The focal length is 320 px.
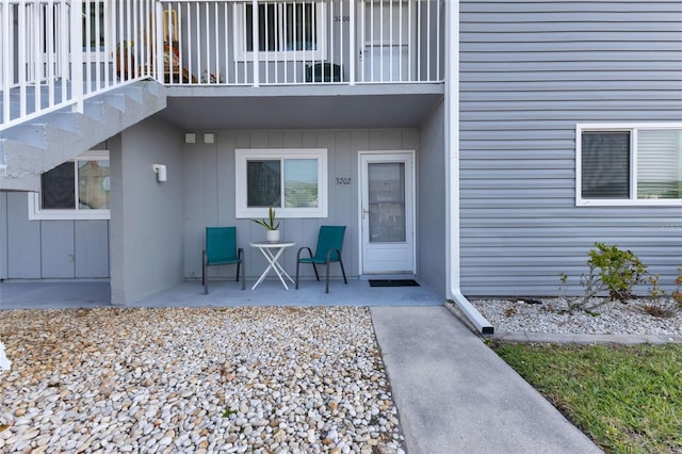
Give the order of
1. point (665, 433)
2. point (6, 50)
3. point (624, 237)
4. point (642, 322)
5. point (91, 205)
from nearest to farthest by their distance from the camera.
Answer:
point (665, 433) → point (6, 50) → point (642, 322) → point (624, 237) → point (91, 205)

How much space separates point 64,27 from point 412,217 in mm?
4477

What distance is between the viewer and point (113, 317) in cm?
340

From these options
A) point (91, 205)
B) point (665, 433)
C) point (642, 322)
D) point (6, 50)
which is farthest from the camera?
point (91, 205)

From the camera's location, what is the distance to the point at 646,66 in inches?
148

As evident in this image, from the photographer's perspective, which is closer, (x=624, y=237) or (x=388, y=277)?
(x=624, y=237)

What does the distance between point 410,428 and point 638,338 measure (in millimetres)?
2563

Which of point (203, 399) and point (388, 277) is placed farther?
point (388, 277)

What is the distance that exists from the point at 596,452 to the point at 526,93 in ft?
11.8

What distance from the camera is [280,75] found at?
16.1 ft

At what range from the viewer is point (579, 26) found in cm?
376

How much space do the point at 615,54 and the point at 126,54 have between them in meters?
5.80

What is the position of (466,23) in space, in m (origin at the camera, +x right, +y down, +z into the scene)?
(1.44, -2.33, 3.72)

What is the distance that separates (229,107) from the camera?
4082 millimetres

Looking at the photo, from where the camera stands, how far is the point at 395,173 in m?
5.18

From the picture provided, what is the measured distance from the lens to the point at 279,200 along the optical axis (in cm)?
514

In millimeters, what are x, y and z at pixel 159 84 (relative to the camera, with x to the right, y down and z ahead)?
(-2059, -1612, 3680)

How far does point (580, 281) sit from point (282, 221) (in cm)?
403

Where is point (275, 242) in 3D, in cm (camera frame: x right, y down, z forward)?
(-95, 22, 471)

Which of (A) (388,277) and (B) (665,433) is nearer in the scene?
(B) (665,433)

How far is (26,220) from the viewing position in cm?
481

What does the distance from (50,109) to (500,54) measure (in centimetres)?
444

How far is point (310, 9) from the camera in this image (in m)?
4.92
